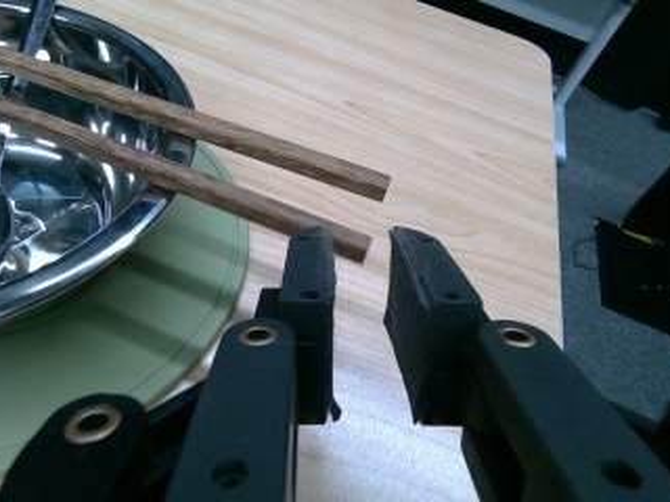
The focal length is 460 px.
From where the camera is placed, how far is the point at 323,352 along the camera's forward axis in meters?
0.077

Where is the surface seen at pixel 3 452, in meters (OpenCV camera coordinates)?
(-0.083, 0.051, 0.111)

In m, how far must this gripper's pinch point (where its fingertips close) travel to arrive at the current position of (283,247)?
0.070

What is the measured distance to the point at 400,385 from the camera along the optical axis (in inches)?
6.02

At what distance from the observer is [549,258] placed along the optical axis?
209mm

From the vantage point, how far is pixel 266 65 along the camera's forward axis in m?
0.257

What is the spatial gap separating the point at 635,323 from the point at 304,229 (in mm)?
1291

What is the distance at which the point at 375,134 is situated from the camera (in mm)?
238

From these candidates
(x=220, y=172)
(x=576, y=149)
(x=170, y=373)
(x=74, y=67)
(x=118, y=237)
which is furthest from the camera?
(x=576, y=149)

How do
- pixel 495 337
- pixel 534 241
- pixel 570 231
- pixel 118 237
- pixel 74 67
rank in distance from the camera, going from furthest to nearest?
1. pixel 570 231
2. pixel 534 241
3. pixel 74 67
4. pixel 118 237
5. pixel 495 337

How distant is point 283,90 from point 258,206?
162 mm

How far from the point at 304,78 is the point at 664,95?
2.124 meters

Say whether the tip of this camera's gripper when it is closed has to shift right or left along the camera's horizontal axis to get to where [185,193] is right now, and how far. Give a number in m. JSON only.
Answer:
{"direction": "left", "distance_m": 0.045}

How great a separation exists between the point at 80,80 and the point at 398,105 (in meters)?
0.178

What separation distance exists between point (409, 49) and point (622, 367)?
103.3 centimetres

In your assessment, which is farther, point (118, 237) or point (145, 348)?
point (145, 348)

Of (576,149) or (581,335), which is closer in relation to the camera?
(581,335)

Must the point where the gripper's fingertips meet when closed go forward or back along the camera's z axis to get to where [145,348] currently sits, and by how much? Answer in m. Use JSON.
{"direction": "forward", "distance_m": 0.022}

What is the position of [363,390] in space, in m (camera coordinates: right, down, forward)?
(0.009, 0.046, 0.149)

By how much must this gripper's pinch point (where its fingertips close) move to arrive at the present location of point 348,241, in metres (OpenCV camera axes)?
(-0.003, -0.011, -0.011)

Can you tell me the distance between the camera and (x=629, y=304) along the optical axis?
3.773ft

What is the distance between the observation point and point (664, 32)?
5.548 feet

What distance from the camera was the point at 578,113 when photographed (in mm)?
1753

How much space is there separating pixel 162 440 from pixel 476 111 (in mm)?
263

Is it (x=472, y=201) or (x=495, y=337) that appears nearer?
(x=495, y=337)

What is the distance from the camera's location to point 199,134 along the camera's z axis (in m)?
0.122

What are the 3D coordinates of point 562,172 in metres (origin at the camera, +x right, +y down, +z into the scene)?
(0.730, -0.253, 1.477)
